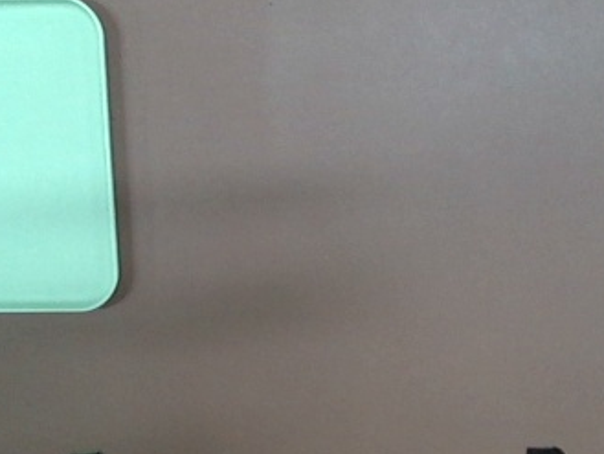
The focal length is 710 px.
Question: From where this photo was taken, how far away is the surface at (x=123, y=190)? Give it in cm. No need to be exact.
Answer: 62 cm.

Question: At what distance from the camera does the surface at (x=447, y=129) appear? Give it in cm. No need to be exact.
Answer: 58 cm.

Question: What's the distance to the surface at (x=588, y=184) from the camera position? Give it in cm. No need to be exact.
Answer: 58 cm.

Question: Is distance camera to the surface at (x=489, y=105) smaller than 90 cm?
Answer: Yes.

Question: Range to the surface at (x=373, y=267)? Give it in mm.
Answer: 613 mm.

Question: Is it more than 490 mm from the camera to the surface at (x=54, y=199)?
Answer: Yes.

